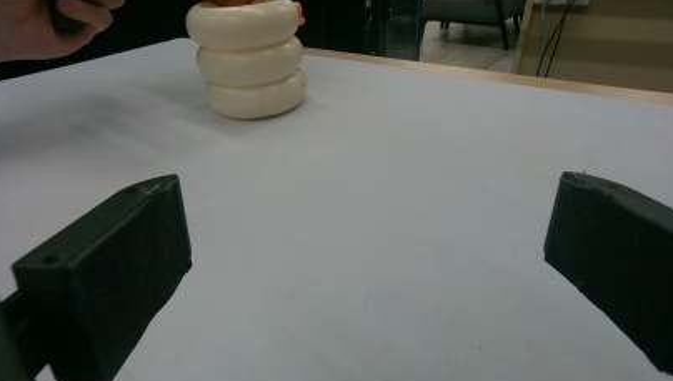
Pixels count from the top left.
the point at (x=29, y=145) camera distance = 34cm
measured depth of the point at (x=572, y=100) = 35cm
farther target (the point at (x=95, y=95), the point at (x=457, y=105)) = the point at (x=95, y=95)
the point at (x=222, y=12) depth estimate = 30cm
